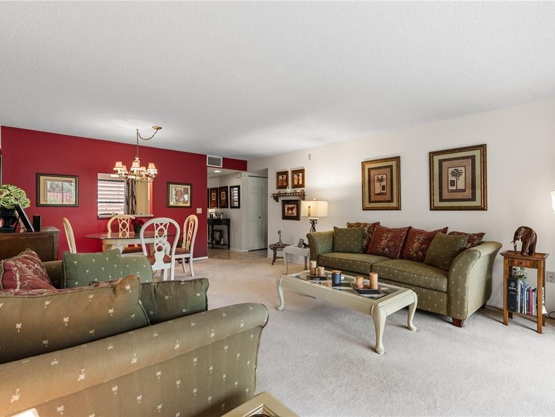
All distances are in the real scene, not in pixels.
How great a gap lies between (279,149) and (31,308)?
535 cm

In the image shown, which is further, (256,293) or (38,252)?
(256,293)

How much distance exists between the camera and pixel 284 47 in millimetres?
2214

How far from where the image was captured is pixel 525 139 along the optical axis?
129 inches

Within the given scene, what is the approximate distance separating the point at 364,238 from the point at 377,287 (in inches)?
67.4

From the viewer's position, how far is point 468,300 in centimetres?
279

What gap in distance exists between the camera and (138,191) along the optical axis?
5816mm

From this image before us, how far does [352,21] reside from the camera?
189 centimetres

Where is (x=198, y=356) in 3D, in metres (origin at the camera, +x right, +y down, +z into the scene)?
(-0.31, 0.59, 1.21)

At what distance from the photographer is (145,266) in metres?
2.56

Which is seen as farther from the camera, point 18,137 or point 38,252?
point 18,137

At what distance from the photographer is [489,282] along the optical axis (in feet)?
10.6

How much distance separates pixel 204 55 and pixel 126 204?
13.6 feet

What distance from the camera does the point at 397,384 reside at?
6.30ft

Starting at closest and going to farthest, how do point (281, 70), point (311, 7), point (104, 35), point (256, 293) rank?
point (311, 7)
point (104, 35)
point (281, 70)
point (256, 293)

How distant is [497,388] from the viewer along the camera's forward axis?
1855 mm

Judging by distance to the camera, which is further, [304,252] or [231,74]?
[304,252]

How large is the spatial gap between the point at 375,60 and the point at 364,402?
245cm

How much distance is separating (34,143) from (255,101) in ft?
12.6

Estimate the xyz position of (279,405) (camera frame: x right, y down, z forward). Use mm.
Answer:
(8, 692, 1049)

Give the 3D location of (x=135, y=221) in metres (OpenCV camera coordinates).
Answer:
(-2.17, 0.19, 4.67)

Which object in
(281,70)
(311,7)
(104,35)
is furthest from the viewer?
(281,70)

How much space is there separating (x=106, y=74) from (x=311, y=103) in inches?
79.9
